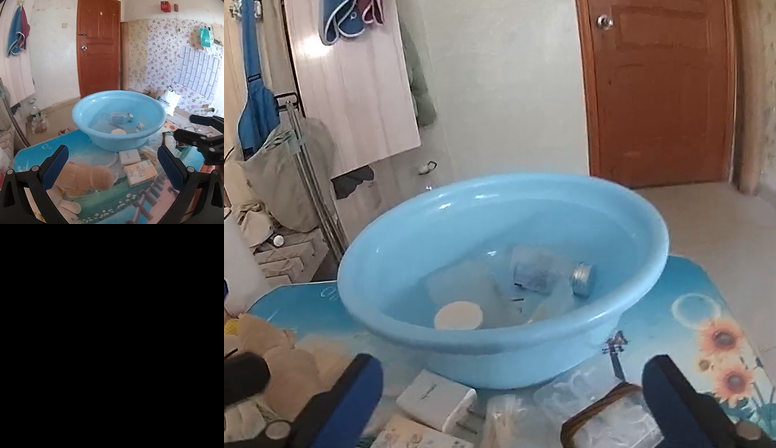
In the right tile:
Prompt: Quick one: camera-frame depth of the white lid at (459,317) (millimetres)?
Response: 260 millimetres

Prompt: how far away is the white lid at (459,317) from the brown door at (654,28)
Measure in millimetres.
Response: 1721 millimetres

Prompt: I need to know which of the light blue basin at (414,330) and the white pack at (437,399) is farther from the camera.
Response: the white pack

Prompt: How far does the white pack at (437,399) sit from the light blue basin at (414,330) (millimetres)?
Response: 69 millimetres

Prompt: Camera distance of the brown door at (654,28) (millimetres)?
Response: 1396 millimetres

